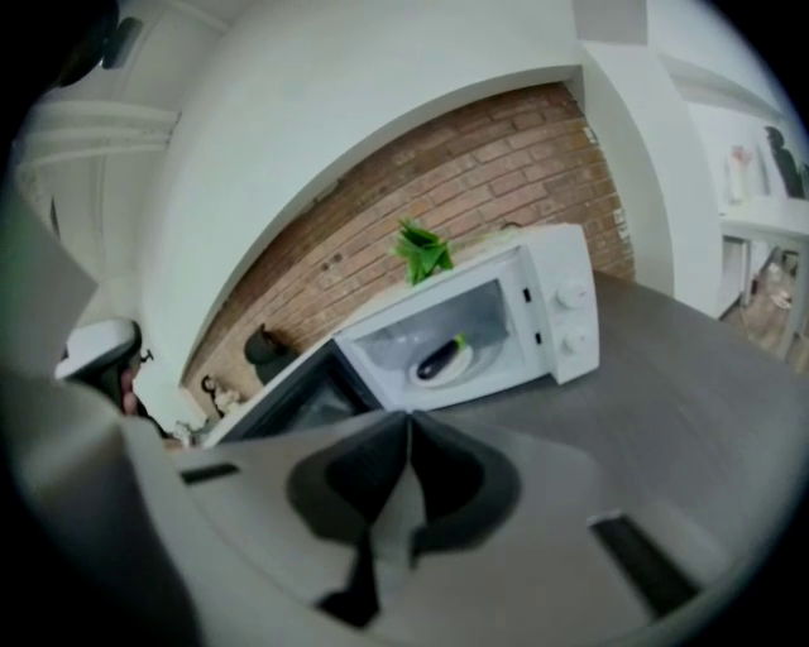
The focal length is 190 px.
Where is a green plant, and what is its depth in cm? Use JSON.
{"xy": [422, 252], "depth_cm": 31.1}
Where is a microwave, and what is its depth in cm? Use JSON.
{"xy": [568, 316], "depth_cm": 21.6}
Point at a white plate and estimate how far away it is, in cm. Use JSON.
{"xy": [451, 370], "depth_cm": 39.4}
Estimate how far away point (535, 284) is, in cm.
22.7
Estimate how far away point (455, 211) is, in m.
0.542
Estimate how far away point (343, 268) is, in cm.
68.7
